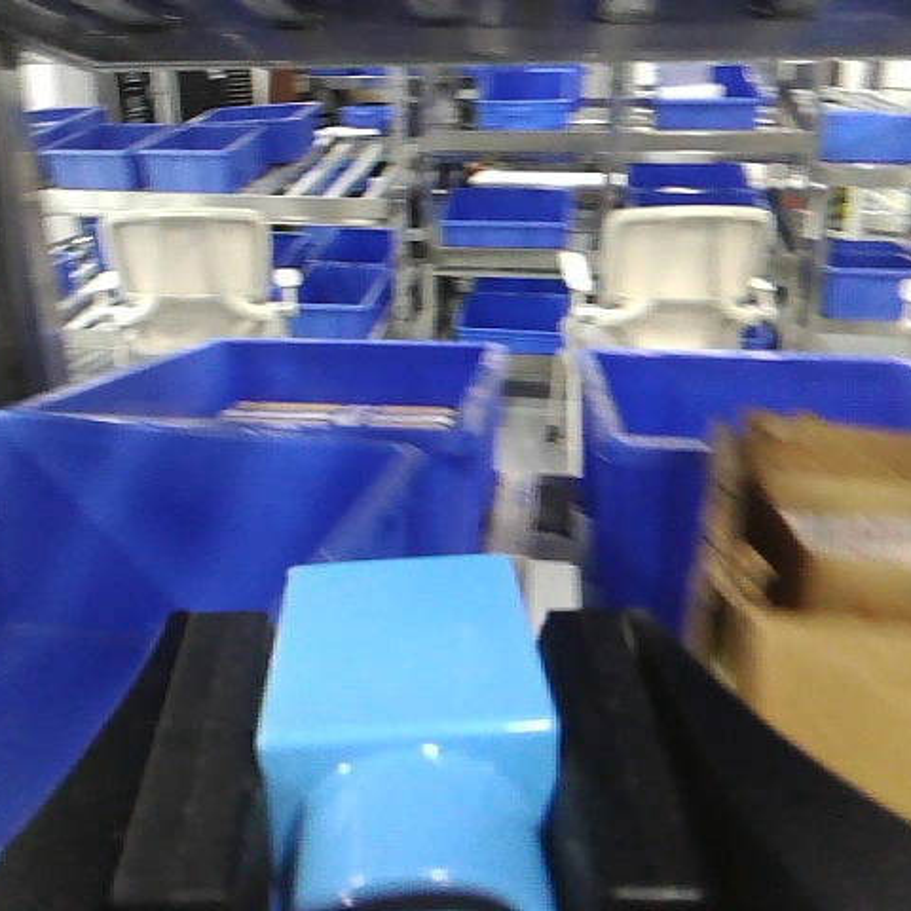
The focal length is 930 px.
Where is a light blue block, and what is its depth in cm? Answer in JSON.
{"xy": [405, 710], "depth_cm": 9.2}
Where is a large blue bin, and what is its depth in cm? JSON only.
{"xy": [42, 589], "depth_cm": 66.2}
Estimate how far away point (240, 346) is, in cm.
103.9
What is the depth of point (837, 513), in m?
0.528
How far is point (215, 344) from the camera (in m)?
1.030
